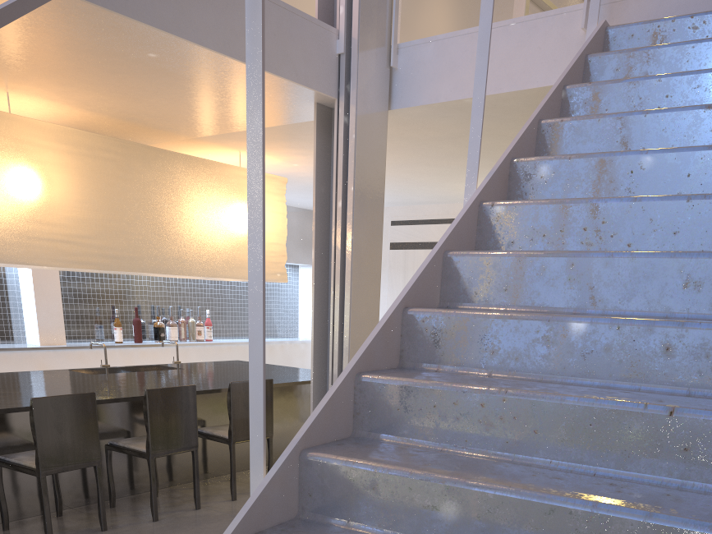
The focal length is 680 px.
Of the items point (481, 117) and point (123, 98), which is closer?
point (481, 117)

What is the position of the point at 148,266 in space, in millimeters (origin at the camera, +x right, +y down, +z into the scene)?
(-754, 7, 2657)

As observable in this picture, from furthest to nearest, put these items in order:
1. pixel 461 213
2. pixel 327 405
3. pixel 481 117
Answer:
pixel 481 117
pixel 461 213
pixel 327 405

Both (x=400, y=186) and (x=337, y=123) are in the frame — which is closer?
(x=337, y=123)

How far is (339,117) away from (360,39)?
0.19m

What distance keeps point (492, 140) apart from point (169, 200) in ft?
3.82

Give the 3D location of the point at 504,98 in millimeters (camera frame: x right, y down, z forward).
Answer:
(408, -425, 2151)

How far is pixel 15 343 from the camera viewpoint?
339 cm

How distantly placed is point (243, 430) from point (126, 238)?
0.79 m

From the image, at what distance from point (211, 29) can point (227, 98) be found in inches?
16.2

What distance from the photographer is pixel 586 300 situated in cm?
102

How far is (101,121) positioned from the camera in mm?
2687

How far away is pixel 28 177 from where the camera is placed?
92.4 inches

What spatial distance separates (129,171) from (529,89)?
1360 millimetres

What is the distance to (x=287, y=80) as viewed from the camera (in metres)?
2.10

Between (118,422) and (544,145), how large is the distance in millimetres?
1597

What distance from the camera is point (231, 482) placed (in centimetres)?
228

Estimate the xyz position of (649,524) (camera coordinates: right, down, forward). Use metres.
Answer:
(0.28, 0.23, 0.60)

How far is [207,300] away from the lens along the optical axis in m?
4.31

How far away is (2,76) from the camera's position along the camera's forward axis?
221 cm

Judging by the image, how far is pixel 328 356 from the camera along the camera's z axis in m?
2.31

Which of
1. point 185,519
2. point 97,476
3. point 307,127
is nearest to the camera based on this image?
point 97,476

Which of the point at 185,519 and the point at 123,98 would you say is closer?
the point at 185,519
